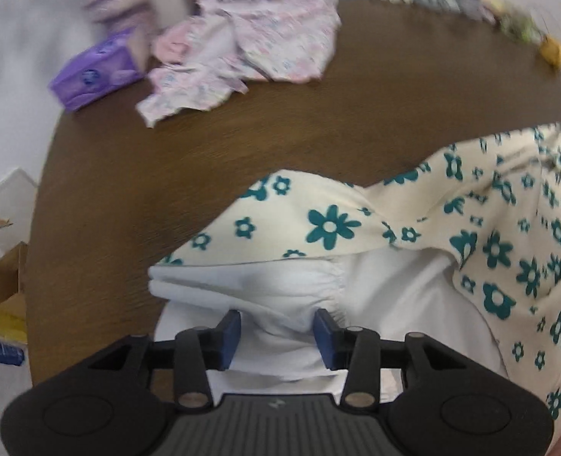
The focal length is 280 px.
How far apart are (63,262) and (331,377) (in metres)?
0.24

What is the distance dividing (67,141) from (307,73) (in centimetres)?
31.4

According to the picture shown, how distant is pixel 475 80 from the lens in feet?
0.97

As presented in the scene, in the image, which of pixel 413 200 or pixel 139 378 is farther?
pixel 413 200

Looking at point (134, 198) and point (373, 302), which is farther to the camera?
point (134, 198)

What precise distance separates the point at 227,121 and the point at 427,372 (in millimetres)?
258

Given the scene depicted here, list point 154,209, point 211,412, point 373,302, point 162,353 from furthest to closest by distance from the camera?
point 154,209
point 373,302
point 162,353
point 211,412

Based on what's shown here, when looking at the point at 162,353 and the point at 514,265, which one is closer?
the point at 162,353

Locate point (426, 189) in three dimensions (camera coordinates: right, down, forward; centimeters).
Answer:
(10.9, -3.1, 19.1)

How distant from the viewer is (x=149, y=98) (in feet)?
0.89

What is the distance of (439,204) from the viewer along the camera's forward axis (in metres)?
0.19

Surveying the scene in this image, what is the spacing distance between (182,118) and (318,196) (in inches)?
7.36

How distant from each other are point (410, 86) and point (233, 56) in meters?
0.21

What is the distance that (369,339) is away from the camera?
0.09m

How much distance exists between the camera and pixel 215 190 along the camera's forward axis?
22.1 centimetres

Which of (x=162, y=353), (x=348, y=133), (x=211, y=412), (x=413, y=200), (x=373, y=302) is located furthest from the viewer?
(x=348, y=133)

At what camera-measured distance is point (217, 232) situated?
17.0 cm

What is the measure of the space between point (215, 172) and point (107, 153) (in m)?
0.14

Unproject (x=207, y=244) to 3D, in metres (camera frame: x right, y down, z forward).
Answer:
(-0.044, 0.009, 0.167)

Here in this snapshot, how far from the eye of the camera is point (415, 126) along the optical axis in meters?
0.24

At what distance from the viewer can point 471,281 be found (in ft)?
0.53

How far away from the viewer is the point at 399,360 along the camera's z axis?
3.40 inches

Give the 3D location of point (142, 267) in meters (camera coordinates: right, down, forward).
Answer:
(-0.104, 0.028, 0.195)
